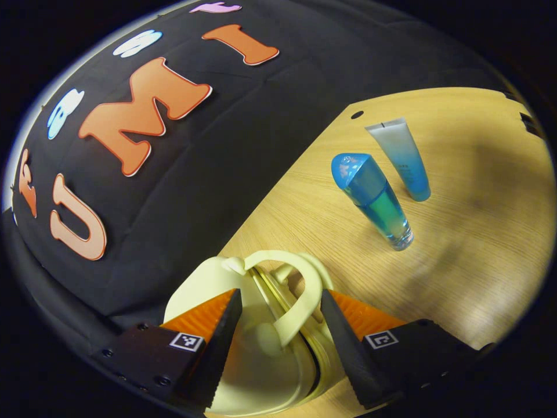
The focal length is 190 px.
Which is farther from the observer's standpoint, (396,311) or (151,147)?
(151,147)

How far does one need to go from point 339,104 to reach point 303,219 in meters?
0.610

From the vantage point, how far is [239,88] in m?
0.464

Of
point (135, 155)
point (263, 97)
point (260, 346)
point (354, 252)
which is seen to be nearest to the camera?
point (260, 346)

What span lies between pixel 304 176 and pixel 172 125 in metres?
0.433

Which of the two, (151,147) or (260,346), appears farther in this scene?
(151,147)

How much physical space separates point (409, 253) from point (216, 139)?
55.5 cm

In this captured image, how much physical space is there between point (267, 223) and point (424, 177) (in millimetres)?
409

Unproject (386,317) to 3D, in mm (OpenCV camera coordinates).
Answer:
(66, 74, 80)

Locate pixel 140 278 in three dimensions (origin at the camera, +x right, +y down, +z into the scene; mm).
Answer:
(-511, 289, 498)

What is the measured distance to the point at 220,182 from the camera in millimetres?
552

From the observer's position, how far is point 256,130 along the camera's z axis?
54.0cm

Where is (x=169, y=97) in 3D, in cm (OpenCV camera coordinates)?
(-32.1, -37.3, 38.1)

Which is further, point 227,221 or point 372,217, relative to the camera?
point 227,221

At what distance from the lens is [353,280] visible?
22.7 cm

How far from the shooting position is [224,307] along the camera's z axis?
0.109 meters

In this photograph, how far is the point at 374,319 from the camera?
81 mm

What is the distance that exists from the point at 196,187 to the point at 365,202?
501 mm

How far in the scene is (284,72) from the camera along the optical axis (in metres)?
0.483

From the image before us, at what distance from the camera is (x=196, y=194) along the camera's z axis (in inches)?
20.87

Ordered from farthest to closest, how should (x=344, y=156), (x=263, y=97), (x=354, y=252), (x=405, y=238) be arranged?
(x=263, y=97), (x=354, y=252), (x=405, y=238), (x=344, y=156)

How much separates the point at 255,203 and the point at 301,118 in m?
0.391

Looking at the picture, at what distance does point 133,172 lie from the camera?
0.414 m
